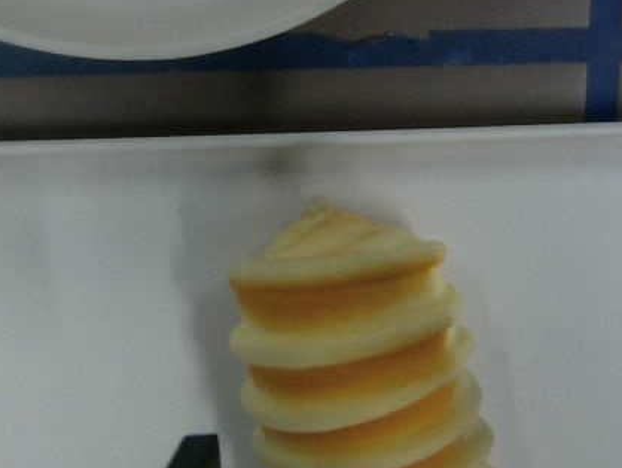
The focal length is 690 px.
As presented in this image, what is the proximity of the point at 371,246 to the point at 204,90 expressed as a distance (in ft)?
0.209

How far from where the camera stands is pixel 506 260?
0.207 meters

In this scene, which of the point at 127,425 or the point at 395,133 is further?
the point at 127,425

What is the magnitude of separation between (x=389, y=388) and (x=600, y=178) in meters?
0.090

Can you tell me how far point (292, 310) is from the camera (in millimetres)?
175

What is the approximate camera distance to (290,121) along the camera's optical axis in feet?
0.642

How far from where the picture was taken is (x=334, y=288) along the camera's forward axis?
6.81 inches

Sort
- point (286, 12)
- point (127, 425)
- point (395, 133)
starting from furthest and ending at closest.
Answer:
point (127, 425)
point (395, 133)
point (286, 12)

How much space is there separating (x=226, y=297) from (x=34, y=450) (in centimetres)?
7.8

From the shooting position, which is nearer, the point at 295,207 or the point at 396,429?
the point at 396,429

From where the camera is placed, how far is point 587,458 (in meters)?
0.230

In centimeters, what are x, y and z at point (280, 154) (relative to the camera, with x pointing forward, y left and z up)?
(19.7, 0.9, 2.3)

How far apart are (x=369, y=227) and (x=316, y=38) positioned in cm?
5.4

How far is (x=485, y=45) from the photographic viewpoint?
0.619ft

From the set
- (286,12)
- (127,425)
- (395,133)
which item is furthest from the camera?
(127,425)

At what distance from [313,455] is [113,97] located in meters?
0.109

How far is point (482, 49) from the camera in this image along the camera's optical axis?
0.189 meters

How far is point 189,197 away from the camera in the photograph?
0.659 ft

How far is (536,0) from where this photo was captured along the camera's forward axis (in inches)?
7.27

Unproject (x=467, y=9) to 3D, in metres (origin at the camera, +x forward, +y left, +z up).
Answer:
(0.186, -0.043, 0.062)

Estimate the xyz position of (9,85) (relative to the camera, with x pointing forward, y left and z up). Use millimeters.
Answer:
(192, 81, 40)

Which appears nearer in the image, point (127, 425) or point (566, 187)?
point (566, 187)

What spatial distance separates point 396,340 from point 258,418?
4.3 centimetres
